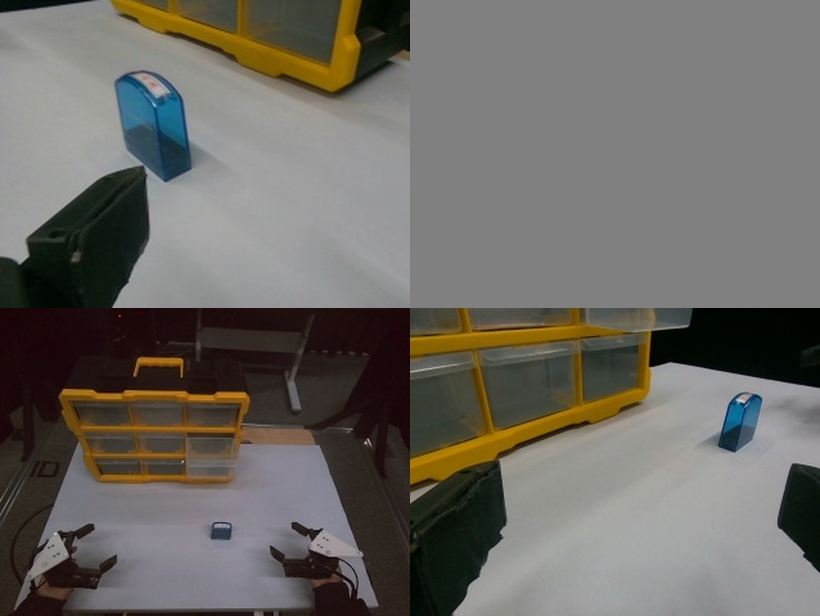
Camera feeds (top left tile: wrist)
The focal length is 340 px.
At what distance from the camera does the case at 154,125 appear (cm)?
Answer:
Estimated at 20.0 centimetres.
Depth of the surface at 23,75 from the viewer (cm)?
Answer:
Maybe 36.2 centimetres.
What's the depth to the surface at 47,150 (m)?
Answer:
0.256 metres, roughly.
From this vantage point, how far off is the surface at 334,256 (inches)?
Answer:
The camera is 6.5 inches from the surface at 334,256.
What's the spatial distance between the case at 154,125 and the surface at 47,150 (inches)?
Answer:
That's roughly 3.9 inches.
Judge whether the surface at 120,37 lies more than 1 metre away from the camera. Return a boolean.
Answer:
False
